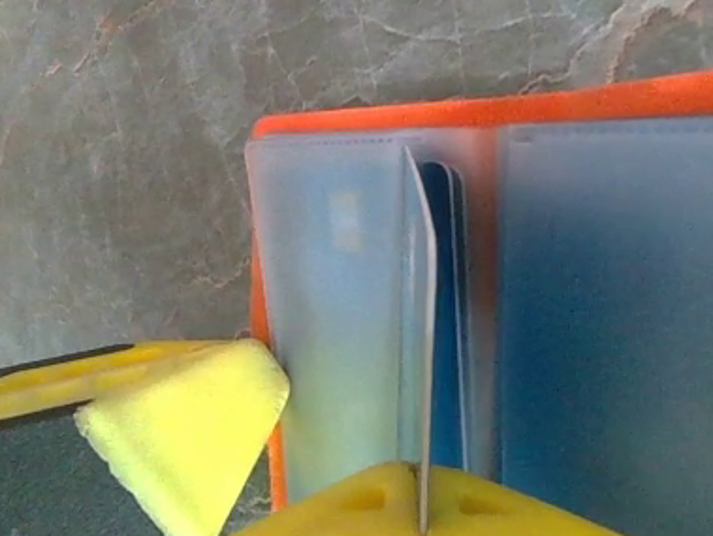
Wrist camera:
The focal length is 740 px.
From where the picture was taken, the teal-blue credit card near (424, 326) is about 11.8 centimetres away.
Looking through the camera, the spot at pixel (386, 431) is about 13.3 centimetres away.
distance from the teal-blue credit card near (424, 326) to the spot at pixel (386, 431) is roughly 2.5 centimetres
